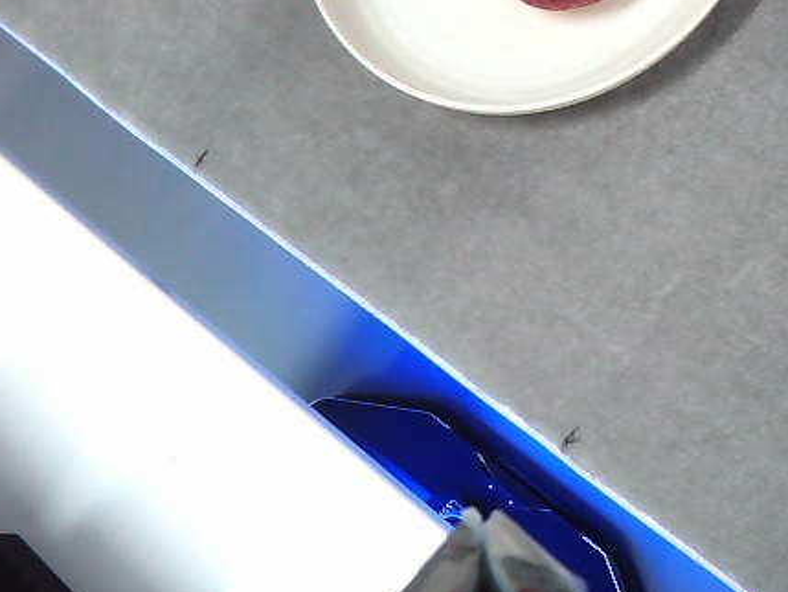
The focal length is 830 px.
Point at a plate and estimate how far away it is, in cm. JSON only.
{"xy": [419, 10], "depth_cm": 37.9}
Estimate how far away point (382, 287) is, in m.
0.363
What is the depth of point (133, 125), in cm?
40.3
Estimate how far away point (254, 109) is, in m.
0.391
